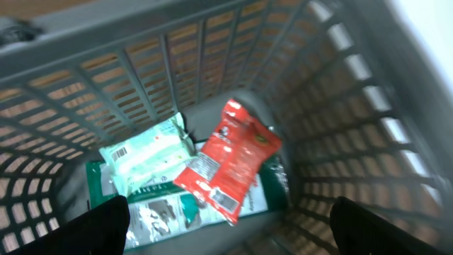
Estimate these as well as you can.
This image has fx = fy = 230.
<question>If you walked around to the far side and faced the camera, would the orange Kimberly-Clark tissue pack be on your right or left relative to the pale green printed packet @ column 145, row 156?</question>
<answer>left</answer>
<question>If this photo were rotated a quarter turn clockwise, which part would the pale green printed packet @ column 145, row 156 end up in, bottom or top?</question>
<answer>top</answer>
